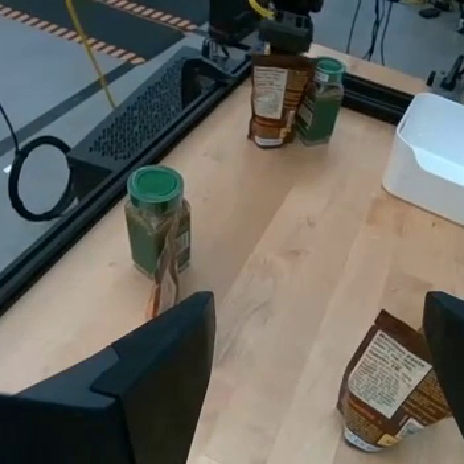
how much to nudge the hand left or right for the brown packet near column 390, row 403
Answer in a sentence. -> With respect to the gripper tips, the lateral displacement of the brown packet near column 390, row 403 is 68 mm to the right.
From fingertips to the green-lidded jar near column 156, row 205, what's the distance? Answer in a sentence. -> Right now, the green-lidded jar near column 156, row 205 is 252 mm from the gripper tips.
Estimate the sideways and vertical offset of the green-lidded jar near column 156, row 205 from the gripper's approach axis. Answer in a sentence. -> In the gripper frame, pointing the fingers straight at the green-lidded jar near column 156, row 205 calls for a shift of 106 mm to the left and 31 mm down.
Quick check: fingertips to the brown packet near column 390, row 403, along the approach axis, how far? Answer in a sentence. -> For the fingertips to be even with the brown packet near column 390, row 403, the arm must advance 147 mm.
